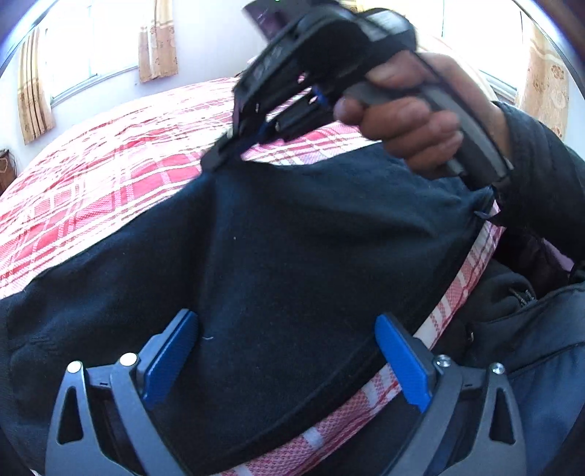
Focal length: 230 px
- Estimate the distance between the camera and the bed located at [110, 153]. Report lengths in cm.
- 25.4 cm.
